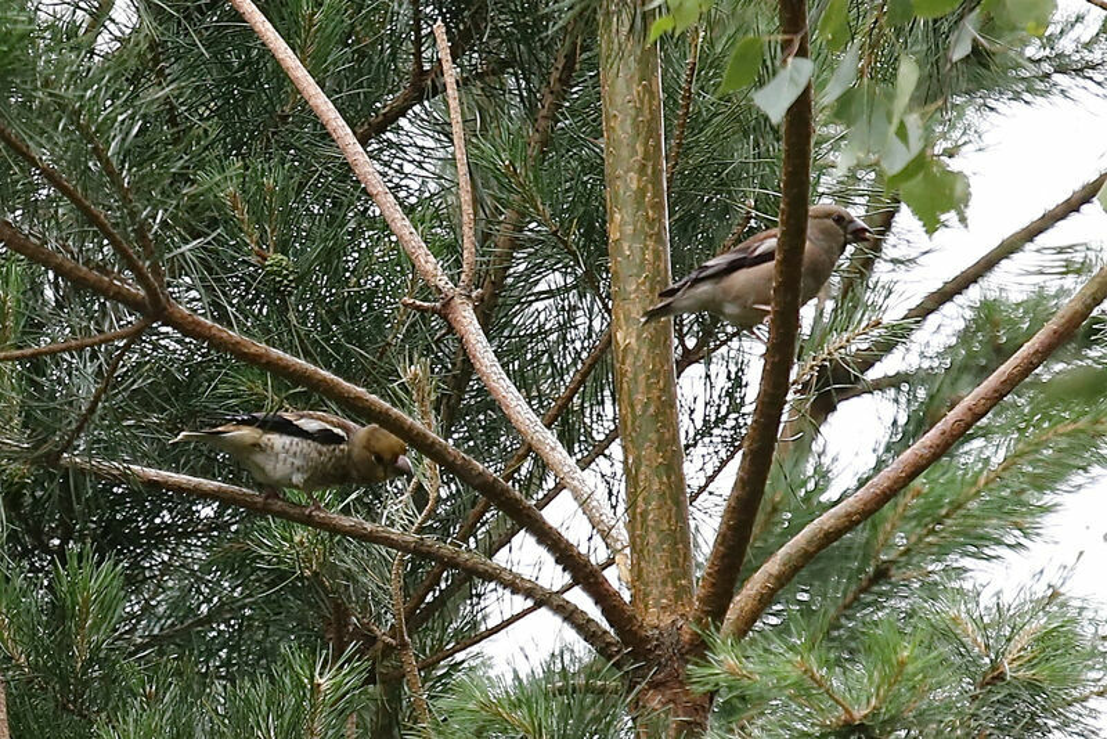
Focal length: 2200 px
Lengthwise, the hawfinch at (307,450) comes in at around 0.2 m.
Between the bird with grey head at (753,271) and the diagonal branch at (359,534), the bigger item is the diagonal branch.
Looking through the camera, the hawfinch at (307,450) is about 1.7 m away.
